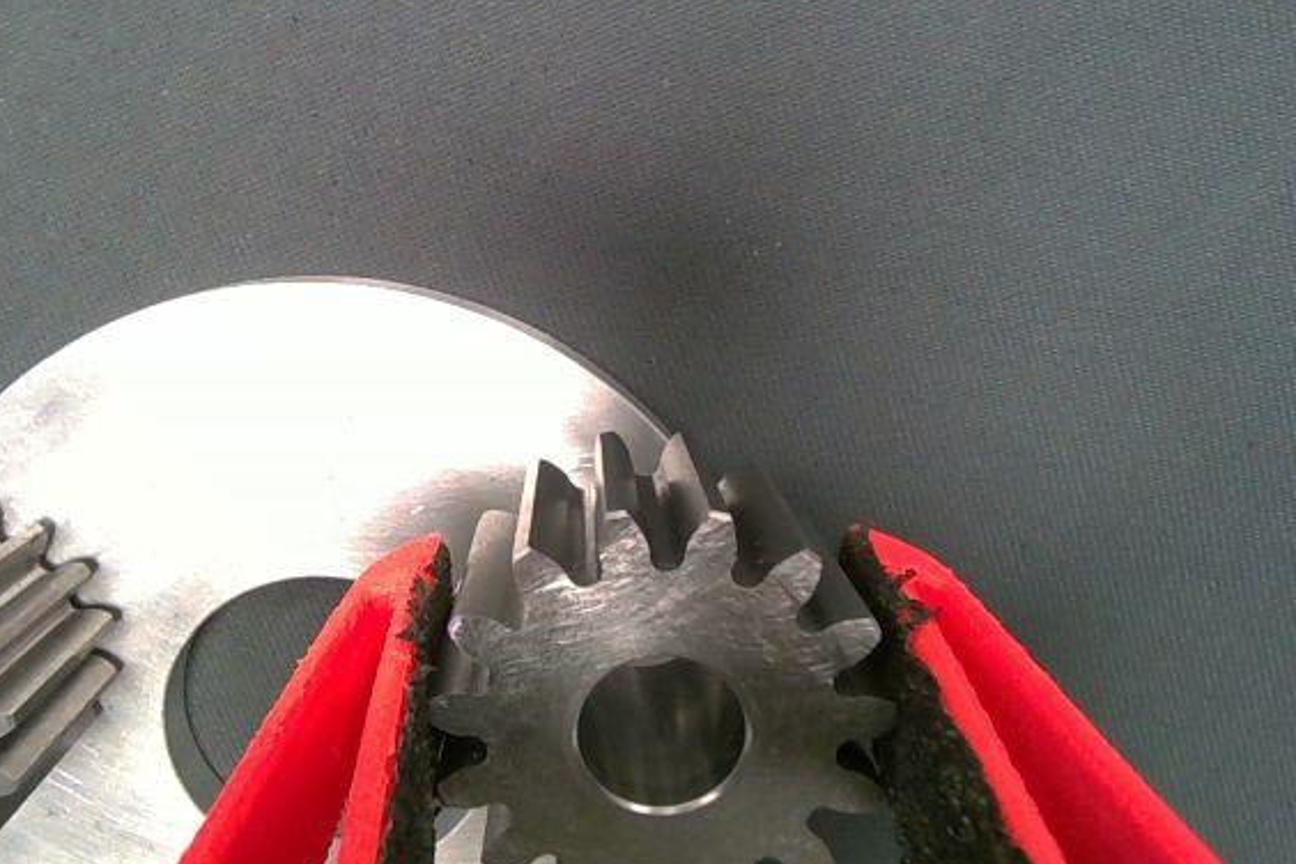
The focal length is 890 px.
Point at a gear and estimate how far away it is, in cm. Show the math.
Position in the image: (656, 635)
Edge pixels: (444, 664), (853, 664)
Apparent size = 853 - 444 = 409 px
True size ≈ 3.6 cm
Depth = focal length × true size / apparent size = 890 × 3.6 / 409 = 7.8 cm
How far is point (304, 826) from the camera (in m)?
0.07
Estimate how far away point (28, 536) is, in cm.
12.7
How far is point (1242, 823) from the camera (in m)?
0.15
